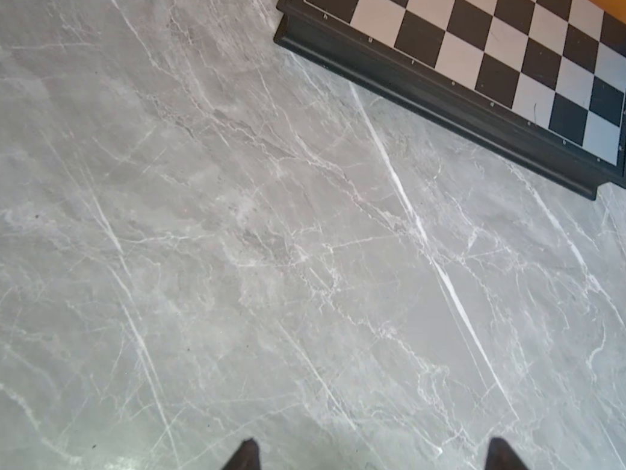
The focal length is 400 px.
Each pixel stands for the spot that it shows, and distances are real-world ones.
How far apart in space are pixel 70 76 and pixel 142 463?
0.240 m

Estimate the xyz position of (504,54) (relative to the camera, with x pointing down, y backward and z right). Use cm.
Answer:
(-14.1, -31.6, 16.0)

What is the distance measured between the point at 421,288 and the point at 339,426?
0.364 feet

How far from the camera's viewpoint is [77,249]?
0.283 metres

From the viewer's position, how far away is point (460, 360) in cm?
30.2

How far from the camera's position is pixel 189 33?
32.0 cm

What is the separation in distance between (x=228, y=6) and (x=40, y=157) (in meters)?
0.167

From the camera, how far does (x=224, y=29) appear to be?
32.5 cm

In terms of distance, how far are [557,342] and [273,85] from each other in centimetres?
30.5

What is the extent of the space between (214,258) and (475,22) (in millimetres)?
269

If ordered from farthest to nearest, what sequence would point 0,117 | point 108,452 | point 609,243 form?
point 609,243, point 0,117, point 108,452

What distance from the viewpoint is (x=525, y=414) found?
0.986 ft

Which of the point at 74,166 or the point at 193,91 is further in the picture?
the point at 193,91

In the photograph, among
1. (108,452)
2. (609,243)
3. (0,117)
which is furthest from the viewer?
(609,243)

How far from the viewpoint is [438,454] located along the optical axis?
0.287 metres

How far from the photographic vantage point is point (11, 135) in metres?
0.291

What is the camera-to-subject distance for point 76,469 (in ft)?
0.855

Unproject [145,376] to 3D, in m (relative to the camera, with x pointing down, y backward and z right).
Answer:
(0.083, -0.274, -0.102)

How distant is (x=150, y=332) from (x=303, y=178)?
0.141 meters

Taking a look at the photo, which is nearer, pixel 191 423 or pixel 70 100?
pixel 191 423

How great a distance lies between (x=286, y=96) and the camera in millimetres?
322

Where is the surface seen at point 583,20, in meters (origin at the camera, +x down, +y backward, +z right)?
(-0.185, -0.337, 0.249)

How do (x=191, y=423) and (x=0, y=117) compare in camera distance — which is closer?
(x=191, y=423)
